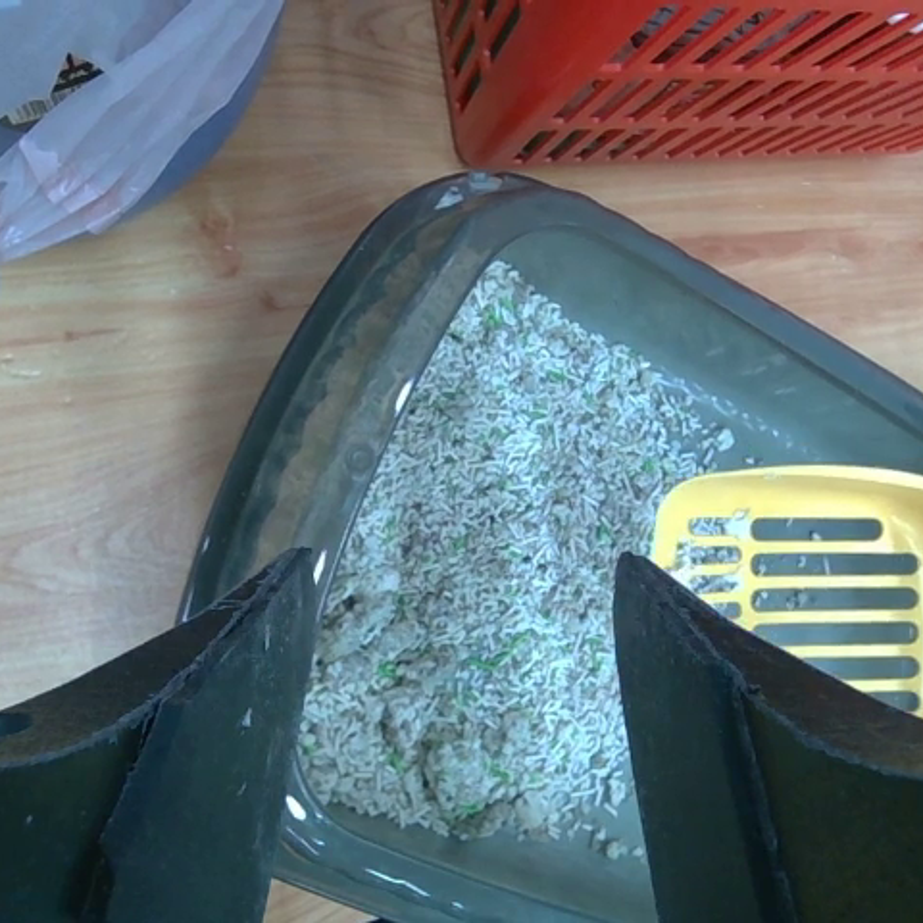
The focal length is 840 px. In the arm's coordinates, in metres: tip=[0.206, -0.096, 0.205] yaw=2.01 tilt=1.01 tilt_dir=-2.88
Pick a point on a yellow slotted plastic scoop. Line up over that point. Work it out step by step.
Yellow slotted plastic scoop: pixel (860, 562)
Going straight down, the gripper lands at: (324, 554)
Offset right in the picture ≈ 0.141 m
Offset up in the picture ≈ 0.001 m
Picture right, in the arm's axes = (cos(yaw), sin(yaw)) = (cos(2.01), sin(2.01)) = (-0.425, 0.905)
Picture up, in the arm's axes = (-sin(yaw), cos(yaw)) = (-0.905, -0.425)
Move = offset right × picture right + offset up × picture up = 0.141 × (-0.425, 0.905) + 0.001 × (-0.905, -0.425) = (-0.061, 0.127) m
Goal = tip + move = (0.206, -0.096) + (-0.061, 0.127) = (0.145, 0.031) m
Length of the move = √((-0.061)² + 0.127²) = 0.141 m
Lined up already (within 0.02 m)? 0.141 ≥ 0.02, so no
